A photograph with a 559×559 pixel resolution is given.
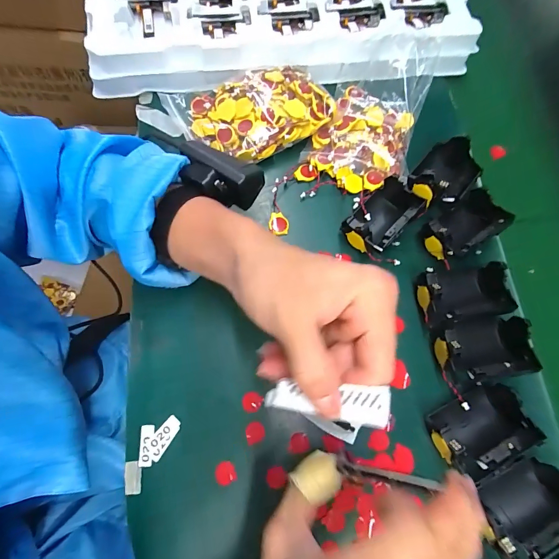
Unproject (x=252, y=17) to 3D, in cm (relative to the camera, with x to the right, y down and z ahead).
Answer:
(-2.8, -28.1, 35.7)

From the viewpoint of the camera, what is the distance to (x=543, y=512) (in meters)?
0.251

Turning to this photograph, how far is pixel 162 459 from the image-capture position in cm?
26.7

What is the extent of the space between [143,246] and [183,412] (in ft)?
0.463

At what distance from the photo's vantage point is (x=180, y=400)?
0.282 metres

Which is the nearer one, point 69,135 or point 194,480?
point 194,480

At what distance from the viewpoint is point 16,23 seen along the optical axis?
0.635 m

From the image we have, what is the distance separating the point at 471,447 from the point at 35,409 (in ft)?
1.064

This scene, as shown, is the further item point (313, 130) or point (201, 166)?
point (313, 130)

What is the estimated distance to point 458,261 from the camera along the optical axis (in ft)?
1.036

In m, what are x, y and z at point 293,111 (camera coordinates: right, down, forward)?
(0.015, -0.170, 0.339)

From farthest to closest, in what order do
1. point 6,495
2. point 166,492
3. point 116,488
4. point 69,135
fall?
point 116,488
point 69,135
point 166,492
point 6,495

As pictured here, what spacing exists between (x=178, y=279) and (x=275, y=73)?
238mm

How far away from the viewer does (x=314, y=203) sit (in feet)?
1.136

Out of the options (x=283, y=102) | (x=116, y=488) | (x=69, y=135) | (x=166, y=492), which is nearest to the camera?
(x=166, y=492)

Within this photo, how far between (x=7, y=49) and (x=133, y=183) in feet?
2.370

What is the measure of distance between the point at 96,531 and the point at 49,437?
0.671 feet

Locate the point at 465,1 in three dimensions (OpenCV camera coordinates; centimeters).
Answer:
(21.2, -31.7, 38.1)

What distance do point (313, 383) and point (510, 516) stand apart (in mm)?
228

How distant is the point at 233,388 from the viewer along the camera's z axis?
287 millimetres

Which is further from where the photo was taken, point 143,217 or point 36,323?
point 36,323

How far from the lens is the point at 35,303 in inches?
10.94

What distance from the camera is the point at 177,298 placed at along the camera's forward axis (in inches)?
12.17
